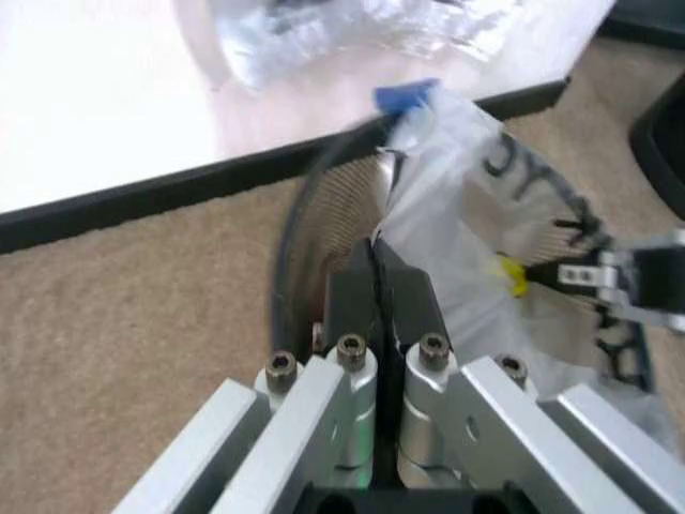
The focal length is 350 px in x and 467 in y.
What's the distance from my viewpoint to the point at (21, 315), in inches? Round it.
about 16 in
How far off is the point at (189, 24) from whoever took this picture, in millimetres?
about 266 mm
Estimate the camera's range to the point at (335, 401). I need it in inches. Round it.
about 3 in
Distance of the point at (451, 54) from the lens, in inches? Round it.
about 20 in
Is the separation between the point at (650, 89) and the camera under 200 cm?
yes
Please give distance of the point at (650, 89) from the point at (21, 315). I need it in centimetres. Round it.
about 123 cm
